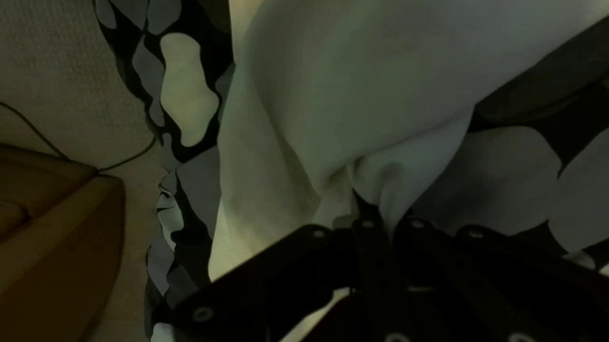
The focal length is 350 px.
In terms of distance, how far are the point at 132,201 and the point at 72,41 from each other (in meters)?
0.51

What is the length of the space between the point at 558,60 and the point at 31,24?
3.996ft

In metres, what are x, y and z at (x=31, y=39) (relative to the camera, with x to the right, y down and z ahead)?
(-0.766, -0.369, 0.971)

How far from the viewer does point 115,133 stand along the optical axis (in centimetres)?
107.5

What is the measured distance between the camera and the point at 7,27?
96.0 cm

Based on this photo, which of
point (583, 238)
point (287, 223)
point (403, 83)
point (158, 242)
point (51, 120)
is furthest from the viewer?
point (51, 120)

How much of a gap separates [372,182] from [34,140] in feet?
4.29

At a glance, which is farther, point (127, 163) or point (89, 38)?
point (127, 163)

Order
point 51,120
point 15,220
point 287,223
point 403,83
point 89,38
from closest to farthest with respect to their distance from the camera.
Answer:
point 403,83 → point 287,223 → point 15,220 → point 89,38 → point 51,120

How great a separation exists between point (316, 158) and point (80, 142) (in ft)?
3.89

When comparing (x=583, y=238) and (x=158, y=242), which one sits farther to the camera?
(x=158, y=242)

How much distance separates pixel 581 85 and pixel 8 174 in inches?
48.37

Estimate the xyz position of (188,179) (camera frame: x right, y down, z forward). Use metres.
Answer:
(-0.101, 0.006, 0.300)

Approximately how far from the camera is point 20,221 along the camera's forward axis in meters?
0.86

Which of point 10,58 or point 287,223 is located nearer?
point 287,223

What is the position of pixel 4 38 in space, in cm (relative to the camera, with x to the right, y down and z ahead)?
(-84.0, -37.3, 97.3)

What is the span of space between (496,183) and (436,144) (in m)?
0.11

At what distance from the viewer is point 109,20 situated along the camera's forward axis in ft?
1.22

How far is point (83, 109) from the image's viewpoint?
1049 mm

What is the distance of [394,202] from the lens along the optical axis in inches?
5.51

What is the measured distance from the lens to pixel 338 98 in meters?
0.15

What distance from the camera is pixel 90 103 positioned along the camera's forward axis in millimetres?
1040

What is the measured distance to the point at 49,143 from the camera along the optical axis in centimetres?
110.2
